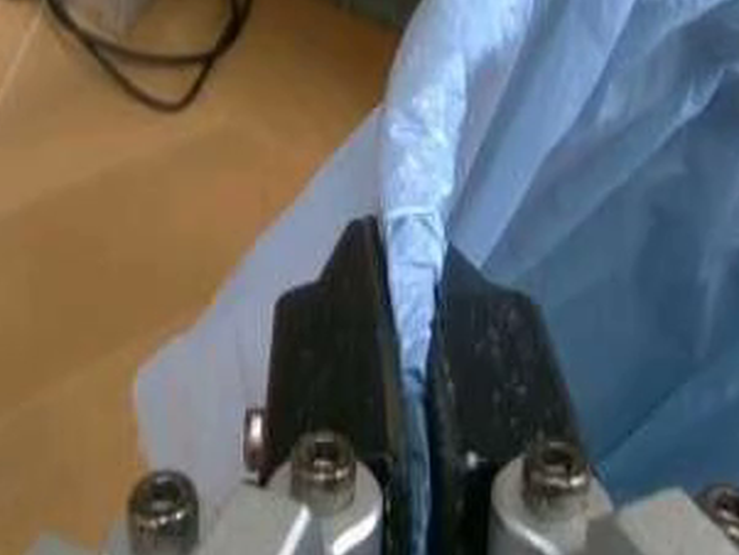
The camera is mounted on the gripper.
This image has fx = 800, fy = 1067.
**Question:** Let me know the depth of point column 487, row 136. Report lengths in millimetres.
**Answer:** It's 152 millimetres away.

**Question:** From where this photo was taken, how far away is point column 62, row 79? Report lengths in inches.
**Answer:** It's 27.6 inches away.

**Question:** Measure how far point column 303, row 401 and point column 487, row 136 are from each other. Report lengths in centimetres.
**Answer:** It's about 7.3 centimetres.

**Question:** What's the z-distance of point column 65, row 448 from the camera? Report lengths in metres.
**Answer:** The camera is 0.546 metres from point column 65, row 448.

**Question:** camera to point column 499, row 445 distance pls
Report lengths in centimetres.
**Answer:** Roughly 8.6 centimetres from the viewpoint.

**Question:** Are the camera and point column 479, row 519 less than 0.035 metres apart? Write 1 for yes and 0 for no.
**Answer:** 0

